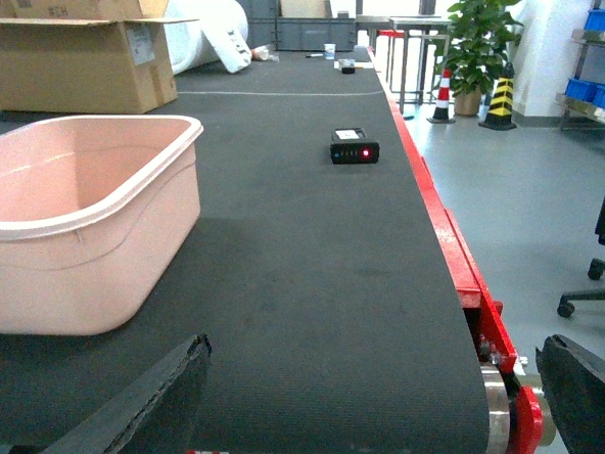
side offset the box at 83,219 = left: 202 millimeters
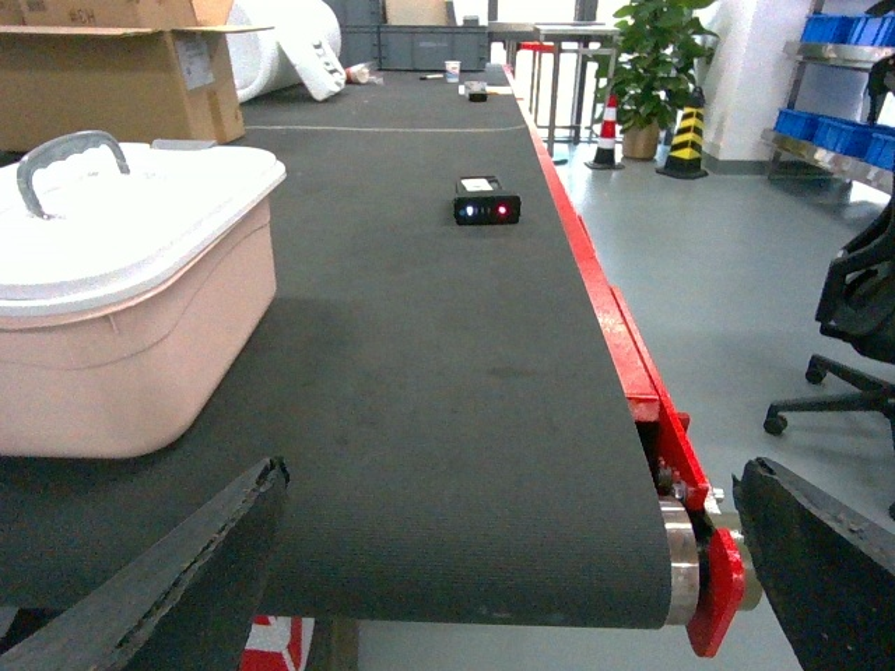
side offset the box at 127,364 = left: 216 millimeters
